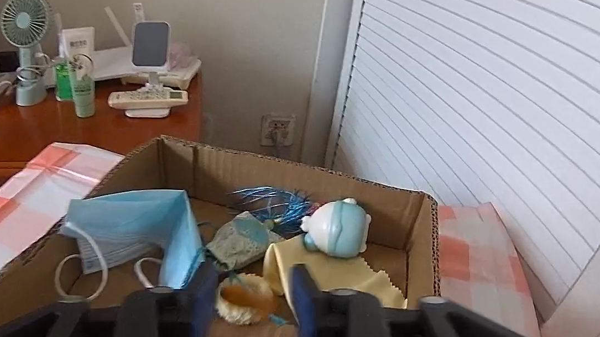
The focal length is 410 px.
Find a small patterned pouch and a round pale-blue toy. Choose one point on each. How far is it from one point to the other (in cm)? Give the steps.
Small patterned pouch: pixel (243, 242), depth ~ 31.2 cm
Round pale-blue toy: pixel (337, 228), depth ~ 31.3 cm
Difference across the image ~ 7.3 cm
Depth difference = 31.3 - 31.2 = 0.1 cm
Total distance = sqrt(difference across the image**2 + depth difference**2) = sqrt(7.3**2 + 0.1**2) = 7.3 cm
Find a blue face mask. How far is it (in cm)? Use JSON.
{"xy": [135, 225], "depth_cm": 29.0}
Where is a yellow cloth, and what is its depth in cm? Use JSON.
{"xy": [343, 272], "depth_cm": 32.1}
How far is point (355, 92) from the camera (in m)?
0.872
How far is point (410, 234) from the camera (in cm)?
34.3
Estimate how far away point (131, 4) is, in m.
0.823
